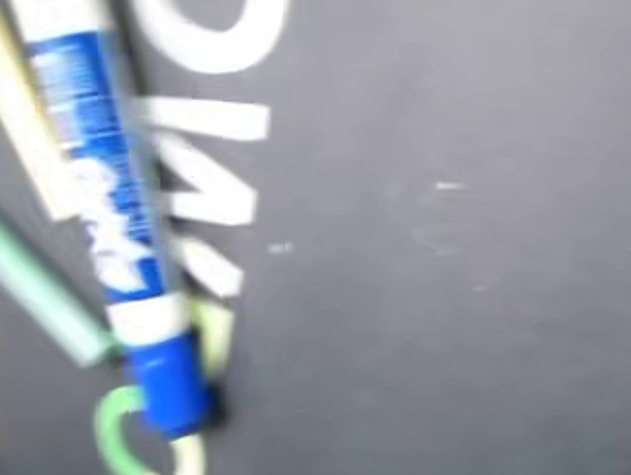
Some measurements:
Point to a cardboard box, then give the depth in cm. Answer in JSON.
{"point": null, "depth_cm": null}
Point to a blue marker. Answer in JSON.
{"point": [104, 184]}
